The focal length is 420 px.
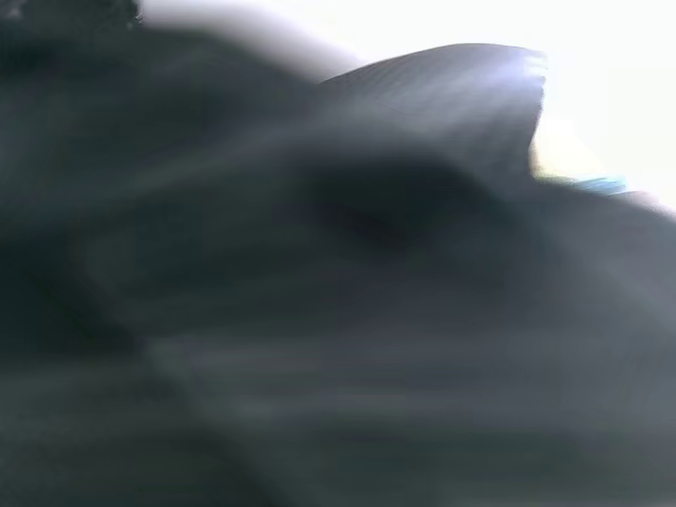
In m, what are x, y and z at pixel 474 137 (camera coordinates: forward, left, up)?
(0.107, -0.036, 0.031)

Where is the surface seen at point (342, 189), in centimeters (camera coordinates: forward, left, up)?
(9.4, -0.2, 1.5)

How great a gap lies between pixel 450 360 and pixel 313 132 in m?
0.07

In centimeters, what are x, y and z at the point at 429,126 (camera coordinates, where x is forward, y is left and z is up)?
(10.9, -2.5, 3.4)

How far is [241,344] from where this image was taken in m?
0.07

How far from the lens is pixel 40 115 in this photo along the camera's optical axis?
110mm

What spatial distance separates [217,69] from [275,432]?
109 millimetres

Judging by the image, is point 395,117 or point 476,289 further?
point 395,117

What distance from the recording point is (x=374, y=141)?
4.08 inches

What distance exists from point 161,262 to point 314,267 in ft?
0.10

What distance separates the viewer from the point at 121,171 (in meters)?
0.10

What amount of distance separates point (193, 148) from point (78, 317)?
0.166 feet

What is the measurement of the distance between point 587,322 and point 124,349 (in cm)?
8.1

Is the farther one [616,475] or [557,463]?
[557,463]

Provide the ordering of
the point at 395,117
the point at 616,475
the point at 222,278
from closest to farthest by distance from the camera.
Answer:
the point at 616,475 → the point at 222,278 → the point at 395,117

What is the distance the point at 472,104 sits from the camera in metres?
0.12

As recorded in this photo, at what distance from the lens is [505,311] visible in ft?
0.24

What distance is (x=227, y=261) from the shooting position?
0.271 ft

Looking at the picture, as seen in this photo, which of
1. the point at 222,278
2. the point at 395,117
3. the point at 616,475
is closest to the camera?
the point at 616,475

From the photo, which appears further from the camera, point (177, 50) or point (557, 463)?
point (177, 50)

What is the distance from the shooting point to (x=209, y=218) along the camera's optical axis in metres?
0.09

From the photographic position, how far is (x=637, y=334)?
0.235 feet

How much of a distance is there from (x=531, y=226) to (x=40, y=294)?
9.9cm
